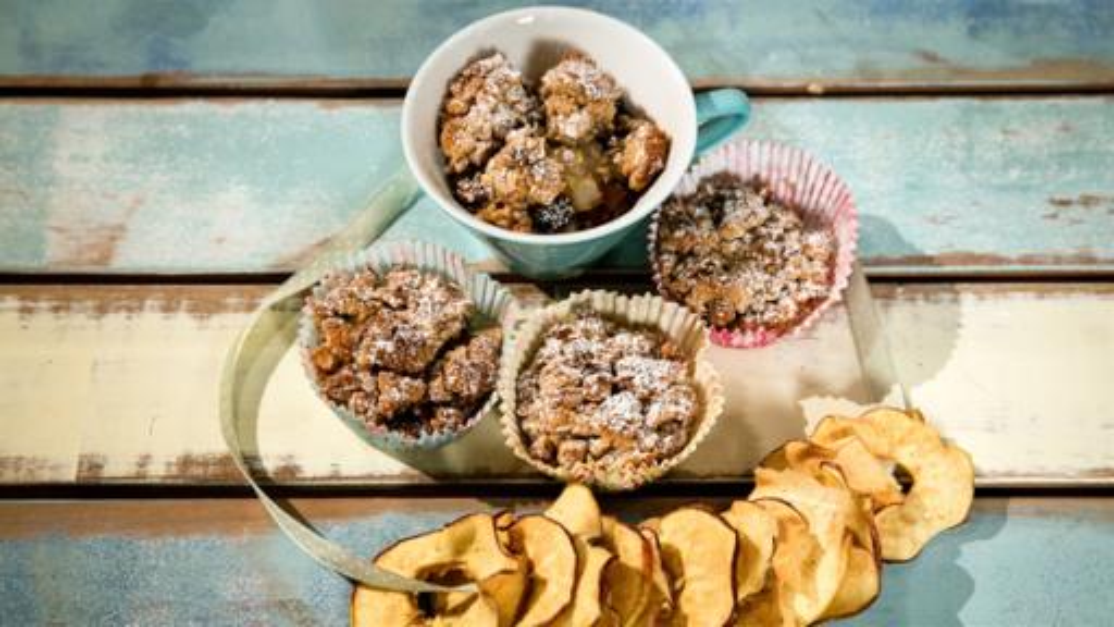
Say how far the paper cupcake liner @ (x=632, y=316) is from the dried apple slice @ (x=925, y=473). Answer: 10.9 centimeters
What's the camera depth reading for the paper cupcake liner @ (x=632, y=316)? Answer: 62.5 centimeters
How wide should I open the fingers to get around the dried apple slice @ (x=925, y=473)? Answer: 4.5 centimeters
